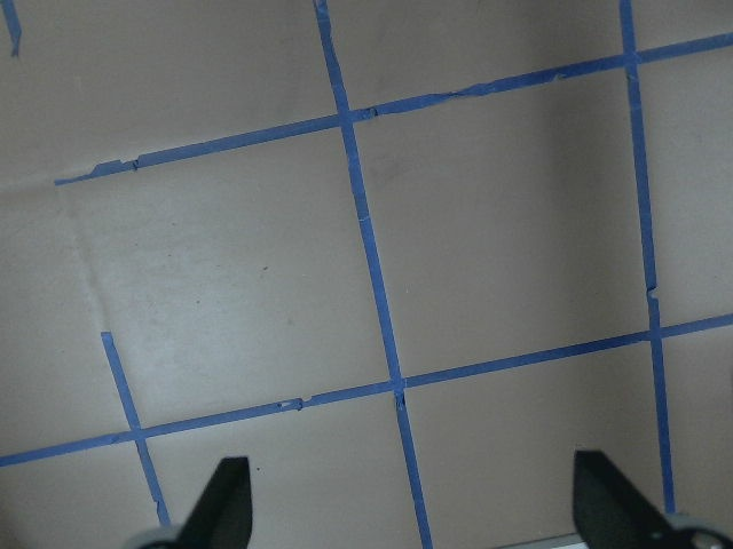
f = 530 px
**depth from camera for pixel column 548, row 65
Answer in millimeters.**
431

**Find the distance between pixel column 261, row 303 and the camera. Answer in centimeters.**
46.8

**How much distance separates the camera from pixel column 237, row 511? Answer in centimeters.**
13.1

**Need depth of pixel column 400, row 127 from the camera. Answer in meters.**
0.439

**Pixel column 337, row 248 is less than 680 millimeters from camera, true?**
yes

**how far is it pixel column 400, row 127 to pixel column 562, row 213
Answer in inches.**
6.2

